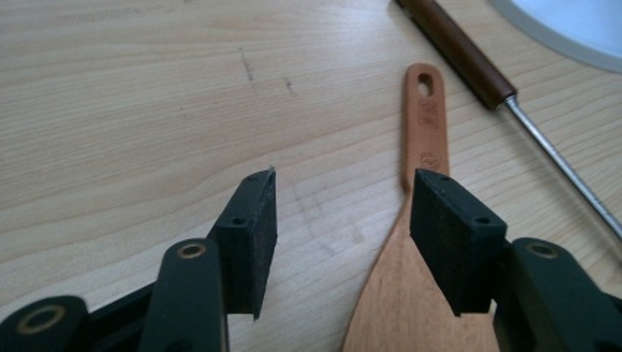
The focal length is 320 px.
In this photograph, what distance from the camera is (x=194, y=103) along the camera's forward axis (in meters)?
0.18

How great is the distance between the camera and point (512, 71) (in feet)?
0.74

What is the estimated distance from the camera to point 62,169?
0.16 m

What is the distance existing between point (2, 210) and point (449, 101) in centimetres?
24.7

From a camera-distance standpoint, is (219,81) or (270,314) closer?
(270,314)

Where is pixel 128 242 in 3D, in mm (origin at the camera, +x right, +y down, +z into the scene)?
(-83, 30, 143)

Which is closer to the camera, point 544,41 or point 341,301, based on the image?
point 341,301

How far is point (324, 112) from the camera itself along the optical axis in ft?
0.62

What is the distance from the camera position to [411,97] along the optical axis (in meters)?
0.19

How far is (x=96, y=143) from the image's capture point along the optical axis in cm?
16.4

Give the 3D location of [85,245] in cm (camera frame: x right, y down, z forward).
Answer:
(-10.1, 3.1, 14.1)

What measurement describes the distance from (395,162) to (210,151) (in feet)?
0.33

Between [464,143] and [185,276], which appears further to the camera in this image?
[464,143]

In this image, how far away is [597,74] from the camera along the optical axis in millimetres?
237

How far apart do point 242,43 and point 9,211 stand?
0.15m

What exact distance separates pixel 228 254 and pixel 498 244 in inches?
2.39

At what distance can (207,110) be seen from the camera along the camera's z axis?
18.1cm
